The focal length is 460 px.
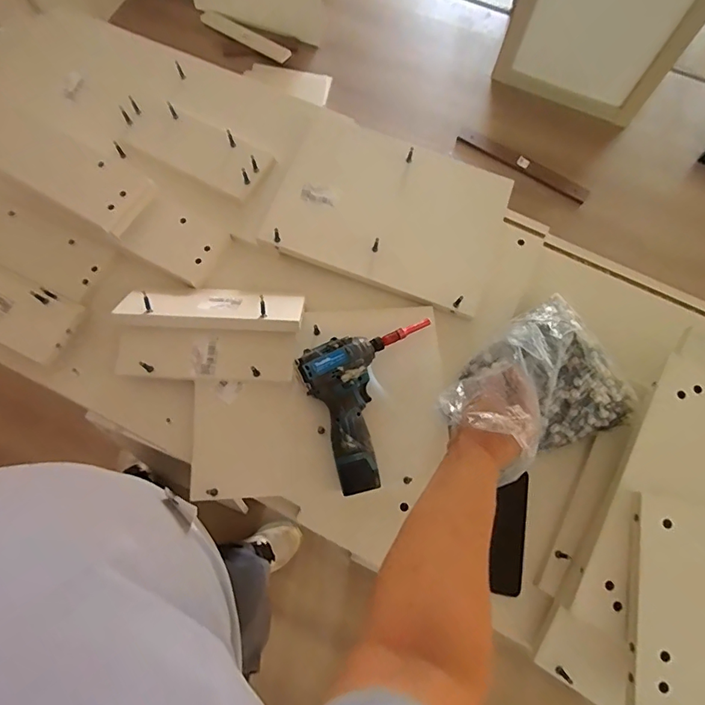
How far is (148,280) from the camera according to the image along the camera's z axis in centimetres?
71.0

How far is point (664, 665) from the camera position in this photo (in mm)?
522

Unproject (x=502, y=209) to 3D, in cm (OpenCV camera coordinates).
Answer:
(24.8, -23.6, 76.5)

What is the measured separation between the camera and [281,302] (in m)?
0.66

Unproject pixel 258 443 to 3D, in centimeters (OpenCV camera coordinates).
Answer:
(-12.9, 12.6, 63.8)

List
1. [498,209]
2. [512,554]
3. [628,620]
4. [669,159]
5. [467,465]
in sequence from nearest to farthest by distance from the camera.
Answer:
[467,465] → [628,620] → [512,554] → [498,209] → [669,159]

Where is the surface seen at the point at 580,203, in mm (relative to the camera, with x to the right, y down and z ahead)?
(875, -572, 1778)

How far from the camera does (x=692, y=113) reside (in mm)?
1997

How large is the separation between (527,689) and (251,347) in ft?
6.76

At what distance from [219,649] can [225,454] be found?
36.8 cm

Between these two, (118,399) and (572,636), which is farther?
(118,399)

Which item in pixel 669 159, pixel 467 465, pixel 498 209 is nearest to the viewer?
pixel 467 465

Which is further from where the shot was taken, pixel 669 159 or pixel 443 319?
pixel 669 159

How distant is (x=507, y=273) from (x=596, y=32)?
5.326 ft

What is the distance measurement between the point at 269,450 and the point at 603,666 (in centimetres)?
47.9

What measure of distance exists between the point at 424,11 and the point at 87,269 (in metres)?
2.05

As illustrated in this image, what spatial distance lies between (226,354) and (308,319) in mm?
128

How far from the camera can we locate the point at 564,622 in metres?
0.56

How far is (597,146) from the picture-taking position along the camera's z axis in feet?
6.31

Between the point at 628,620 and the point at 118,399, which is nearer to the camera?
the point at 628,620

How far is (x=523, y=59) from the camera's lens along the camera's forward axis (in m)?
1.87

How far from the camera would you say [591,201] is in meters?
1.82

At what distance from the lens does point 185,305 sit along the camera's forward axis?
2.154 feet
